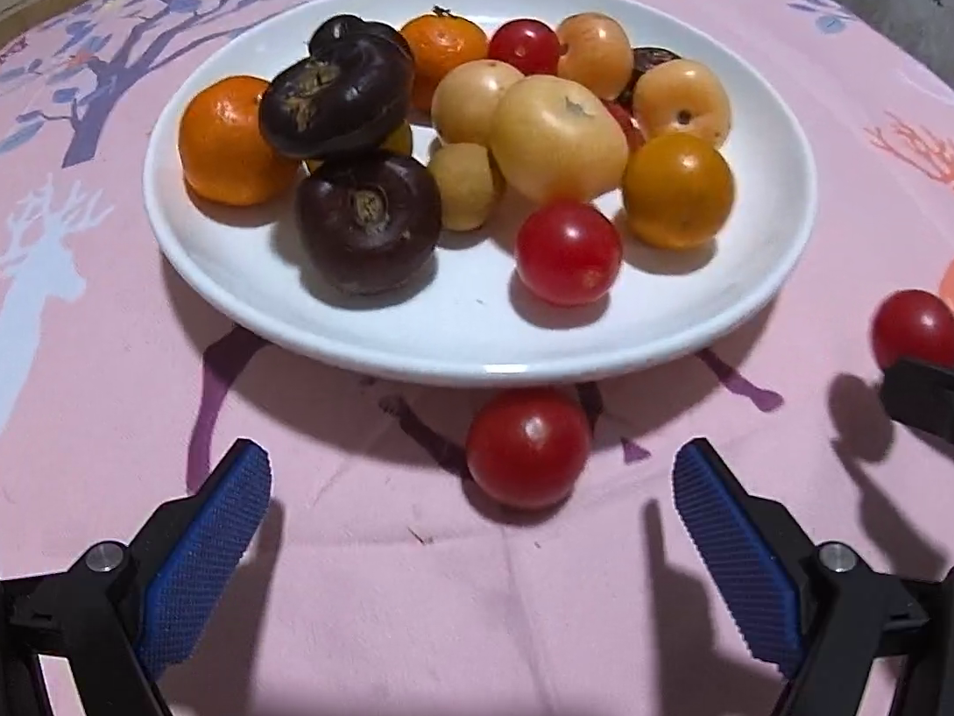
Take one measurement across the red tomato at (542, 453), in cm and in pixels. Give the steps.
Real size ≈ 2.7 cm
Endpoints: (473, 421), (581, 471)
Apparent size = √((581 - 473)² + (471 - 421)²) = 119 px
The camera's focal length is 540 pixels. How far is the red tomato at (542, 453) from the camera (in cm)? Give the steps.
Depth = focal length · real size / apparent size = 540 · 2.7 / 119 = 12.3 cm
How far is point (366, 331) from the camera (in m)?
0.15
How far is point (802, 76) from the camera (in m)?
0.28
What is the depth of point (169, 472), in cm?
13.3
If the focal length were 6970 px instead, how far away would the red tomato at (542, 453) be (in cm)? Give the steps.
Depth = focal length · real size / apparent size = 6970 · 2.7 / 119 = 158.1 cm
